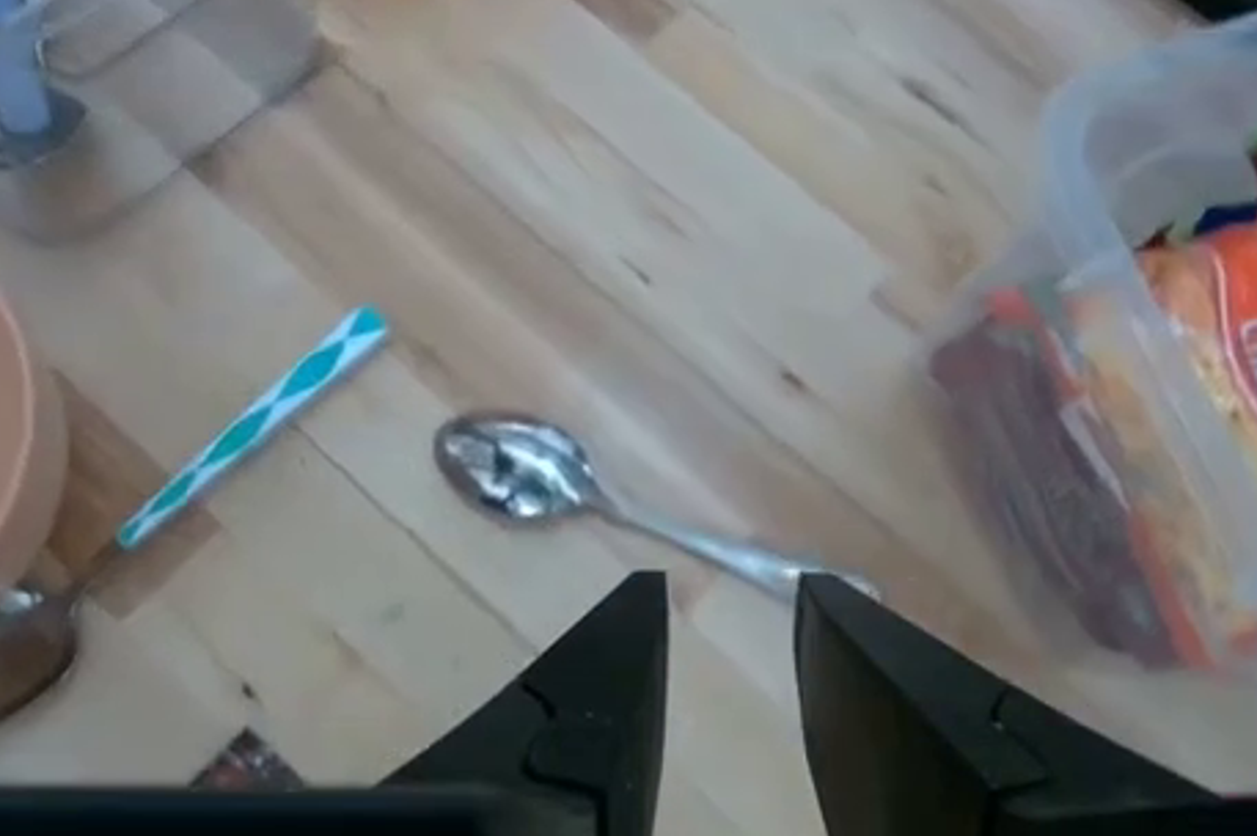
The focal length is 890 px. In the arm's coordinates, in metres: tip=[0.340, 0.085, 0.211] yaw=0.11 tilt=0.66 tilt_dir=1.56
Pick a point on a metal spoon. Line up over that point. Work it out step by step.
Metal spoon: pixel (518, 471)
Going straight down, the gripper lands at: (621, 685)
Gap right in the image ≈ -0.040 m
Gap up in the image ≈ 0.078 m
Image right, in the arm's axes = (cos(yaw), sin(yaw)) = (cos(0.11), sin(0.11)) = (0.994, 0.110)
Image up, in the arm's axes = (-sin(yaw), cos(yaw)) = (-0.110, 0.994)
Move = gap right * image right + gap up * image up = -0.040 * (0.994, 0.110) + 0.078 * (-0.110, 0.994) = (-0.048, 0.073) m
Target = tip + move = (0.340, 0.085) + (-0.048, 0.073) = (0.292, 0.158) m
Length of the move = sqrt((-0.048)^2 + 0.073^2) = 0.087 m
Lined up before moving (within 0.02 m)? 0.087 >= 0.02, so no
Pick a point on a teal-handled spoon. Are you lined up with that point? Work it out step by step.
Teal-handled spoon: pixel (262, 416)
Going straight down, the gripper lands at: (621, 685)
Gap right in the image ≈ -0.132 m
Gap up in the image ≈ 0.092 m
Image right, in the arm's axes = (cos(yaw), sin(yaw)) = (cos(0.11), sin(0.11)) = (0.994, 0.110)
Image up, in the arm's axes = (-sin(yaw), cos(yaw)) = (-0.110, 0.994)
Move = gap right * image right + gap up * image up = -0.132 * (0.994, 0.110) + 0.092 * (-0.110, 0.994) = (-0.141, 0.077) m
Target = tip + move = (0.340, 0.085) + (-0.141, 0.077) = (0.199, 0.162) m
Length of the move = sqrt((-0.141)^2 + 0.077^2) = 0.161 m
Lined up (within 0.02 m)? 0.161 >= 0.02, so no
